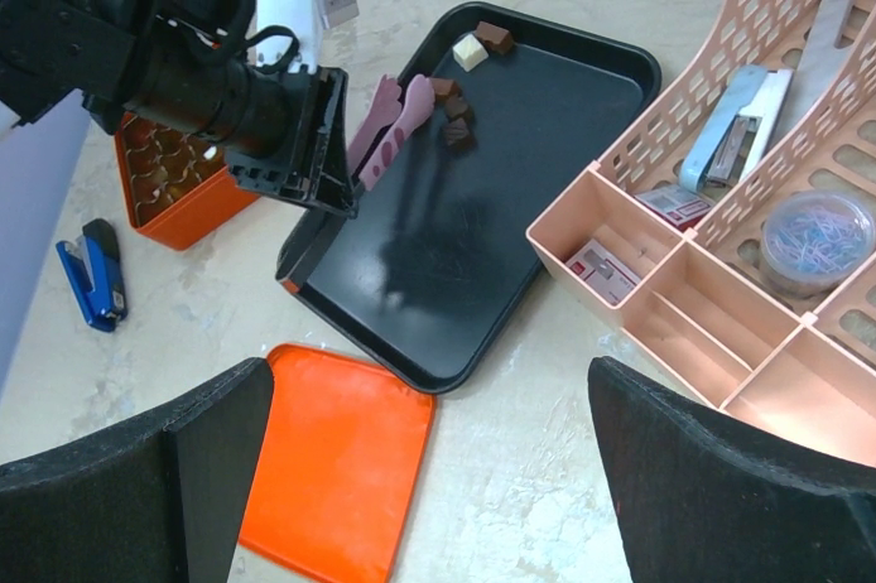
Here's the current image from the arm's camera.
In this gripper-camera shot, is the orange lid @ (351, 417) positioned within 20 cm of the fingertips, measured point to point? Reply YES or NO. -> NO
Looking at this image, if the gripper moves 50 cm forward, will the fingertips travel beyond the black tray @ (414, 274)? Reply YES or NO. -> YES
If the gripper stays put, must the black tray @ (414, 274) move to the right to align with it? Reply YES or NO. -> YES
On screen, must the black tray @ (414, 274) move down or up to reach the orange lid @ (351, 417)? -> down
